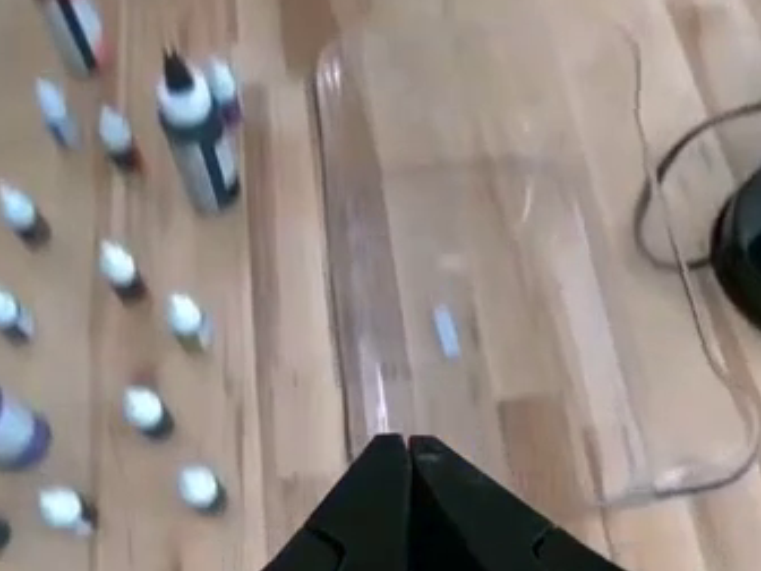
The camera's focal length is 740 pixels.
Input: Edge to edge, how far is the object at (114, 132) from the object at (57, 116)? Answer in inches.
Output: 0.4 inches
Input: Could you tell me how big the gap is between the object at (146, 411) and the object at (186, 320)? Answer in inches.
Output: 1.4 inches
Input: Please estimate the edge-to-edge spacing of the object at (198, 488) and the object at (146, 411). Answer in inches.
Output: 1.2 inches
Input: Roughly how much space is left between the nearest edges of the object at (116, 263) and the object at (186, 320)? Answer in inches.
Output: 1.4 inches
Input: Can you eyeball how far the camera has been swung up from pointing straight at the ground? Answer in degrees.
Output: 28°
